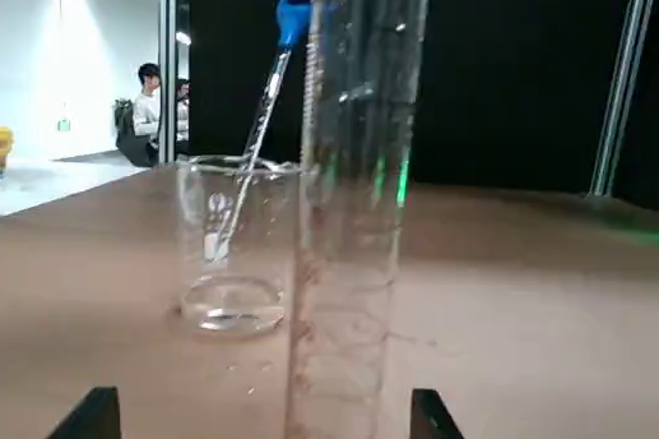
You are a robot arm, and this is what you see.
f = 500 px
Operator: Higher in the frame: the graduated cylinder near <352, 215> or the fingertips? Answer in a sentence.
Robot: The graduated cylinder near <352, 215> is higher in the frame.
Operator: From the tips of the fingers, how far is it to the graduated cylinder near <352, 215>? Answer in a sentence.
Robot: The gap from the gripper tips to the graduated cylinder near <352, 215> is around 64 mm.
